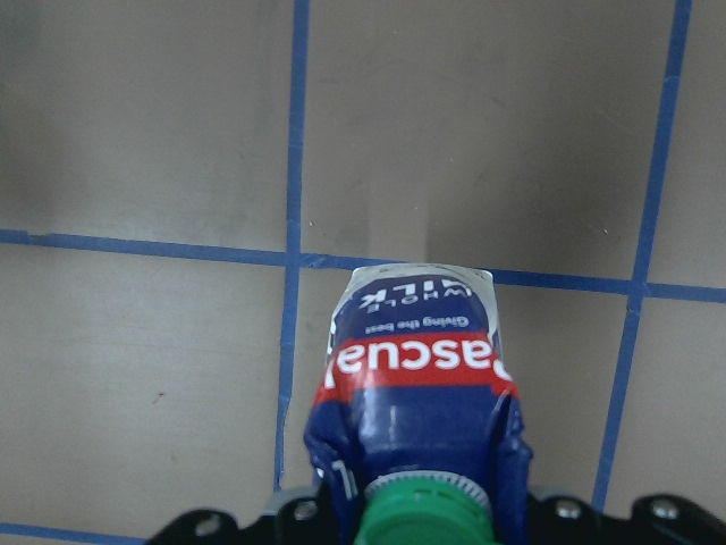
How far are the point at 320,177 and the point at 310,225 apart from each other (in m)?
0.033

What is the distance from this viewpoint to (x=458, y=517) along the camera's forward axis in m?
0.109

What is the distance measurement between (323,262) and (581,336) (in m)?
0.187

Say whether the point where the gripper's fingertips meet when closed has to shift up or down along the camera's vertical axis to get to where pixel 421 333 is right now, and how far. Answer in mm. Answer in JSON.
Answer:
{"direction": "up", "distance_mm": 43}

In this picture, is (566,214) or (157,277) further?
(157,277)

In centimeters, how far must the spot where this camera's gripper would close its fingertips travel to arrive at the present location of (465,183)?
23.0

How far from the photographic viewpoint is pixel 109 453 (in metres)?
0.403

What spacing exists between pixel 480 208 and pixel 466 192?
0.014m

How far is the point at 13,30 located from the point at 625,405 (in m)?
0.493

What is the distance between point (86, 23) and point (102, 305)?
192 mm

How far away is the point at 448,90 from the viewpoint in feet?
1.114

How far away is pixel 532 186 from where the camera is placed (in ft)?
1.144

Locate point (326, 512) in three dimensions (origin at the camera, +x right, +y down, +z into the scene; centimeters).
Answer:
(-0.9, 5.2, 11.1)

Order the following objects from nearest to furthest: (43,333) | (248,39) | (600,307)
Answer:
(248,39) < (600,307) < (43,333)

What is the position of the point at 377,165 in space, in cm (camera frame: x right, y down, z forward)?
(0.5, -6.9, 35.1)

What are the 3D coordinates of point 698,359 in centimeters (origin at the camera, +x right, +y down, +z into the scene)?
(23.0, 6.3, 36.6)

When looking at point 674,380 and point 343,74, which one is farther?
point 674,380

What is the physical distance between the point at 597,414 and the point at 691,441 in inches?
2.82

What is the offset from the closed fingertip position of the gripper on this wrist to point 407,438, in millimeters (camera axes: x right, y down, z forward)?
(-2, -21, -38)

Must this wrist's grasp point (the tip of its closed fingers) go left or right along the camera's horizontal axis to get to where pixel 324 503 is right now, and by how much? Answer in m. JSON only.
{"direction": "left", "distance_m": 0.021}

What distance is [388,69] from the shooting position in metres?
0.339

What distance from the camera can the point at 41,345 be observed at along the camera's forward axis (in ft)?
1.274

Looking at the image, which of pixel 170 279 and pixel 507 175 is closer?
pixel 507 175

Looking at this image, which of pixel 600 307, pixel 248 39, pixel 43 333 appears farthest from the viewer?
pixel 43 333

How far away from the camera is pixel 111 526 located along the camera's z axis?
41.5 cm

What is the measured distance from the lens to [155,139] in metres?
0.355

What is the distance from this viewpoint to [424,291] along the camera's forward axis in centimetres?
15.8
